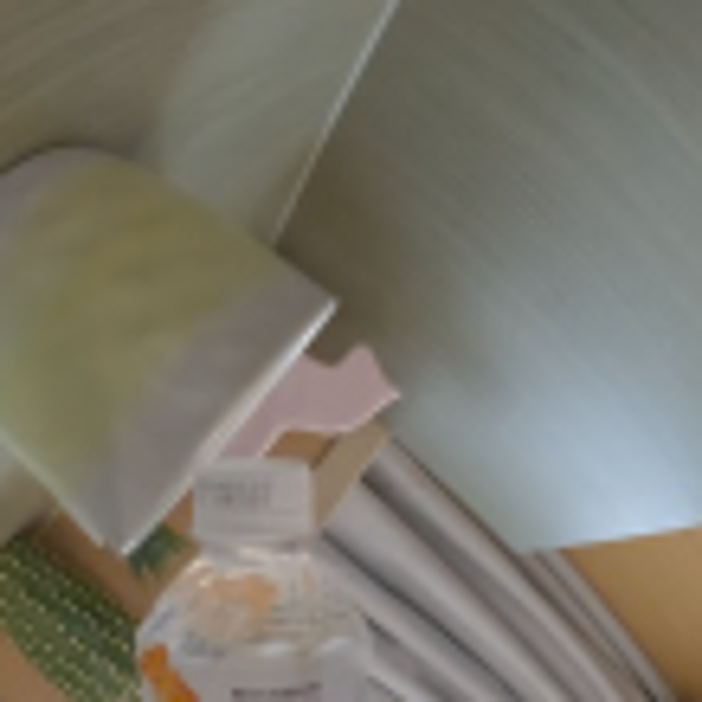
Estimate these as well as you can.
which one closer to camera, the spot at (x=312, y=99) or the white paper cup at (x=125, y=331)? the white paper cup at (x=125, y=331)
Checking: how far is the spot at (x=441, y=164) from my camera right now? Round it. Around 33cm.
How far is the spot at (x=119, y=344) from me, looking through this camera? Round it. That's 11cm.
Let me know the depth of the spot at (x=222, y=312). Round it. The spot at (x=222, y=312) sits about 12cm away.
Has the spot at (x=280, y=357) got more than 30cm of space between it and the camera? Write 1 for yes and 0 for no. 0
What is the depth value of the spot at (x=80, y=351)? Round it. 11cm, roughly.
